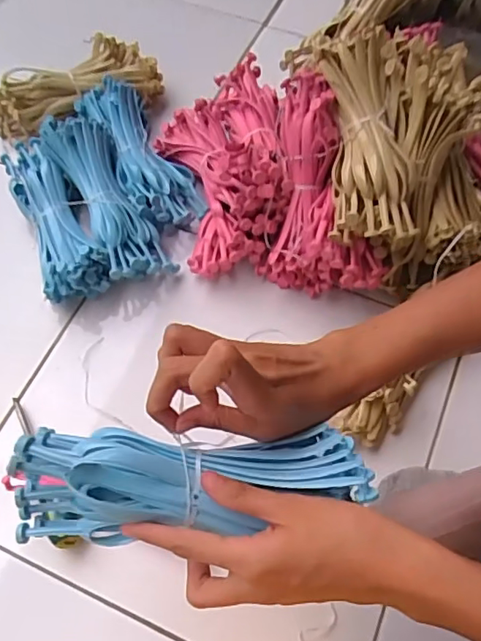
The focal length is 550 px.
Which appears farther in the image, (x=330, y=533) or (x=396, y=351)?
(x=396, y=351)

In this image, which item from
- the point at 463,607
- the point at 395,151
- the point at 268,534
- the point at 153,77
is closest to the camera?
the point at 463,607

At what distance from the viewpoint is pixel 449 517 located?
303mm

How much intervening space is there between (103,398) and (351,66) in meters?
0.413

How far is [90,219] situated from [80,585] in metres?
0.384

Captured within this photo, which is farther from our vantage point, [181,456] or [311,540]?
[181,456]

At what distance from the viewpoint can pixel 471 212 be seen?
23.21 inches

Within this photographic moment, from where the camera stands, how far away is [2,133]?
2.317 ft

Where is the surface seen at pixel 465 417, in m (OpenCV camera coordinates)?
(0.233, 0.105, 0.580)

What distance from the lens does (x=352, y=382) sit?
1.107 feet

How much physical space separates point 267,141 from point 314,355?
1.085ft

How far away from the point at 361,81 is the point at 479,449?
38.1 centimetres

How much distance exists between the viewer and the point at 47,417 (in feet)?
1.775

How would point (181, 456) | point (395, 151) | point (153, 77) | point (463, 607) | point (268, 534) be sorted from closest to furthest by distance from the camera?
point (463, 607) < point (268, 534) < point (181, 456) < point (395, 151) < point (153, 77)

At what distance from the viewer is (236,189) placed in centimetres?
58.3

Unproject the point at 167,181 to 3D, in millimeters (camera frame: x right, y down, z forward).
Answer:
(-84, -152, 620)

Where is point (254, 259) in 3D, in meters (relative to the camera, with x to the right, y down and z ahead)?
(0.014, -0.064, 0.609)

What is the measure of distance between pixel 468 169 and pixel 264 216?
8.13 inches

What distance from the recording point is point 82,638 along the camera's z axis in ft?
1.463

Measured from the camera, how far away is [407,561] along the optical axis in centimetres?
26.0

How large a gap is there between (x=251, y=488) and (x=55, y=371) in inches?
12.75

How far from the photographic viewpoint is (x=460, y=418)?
58.0 centimetres
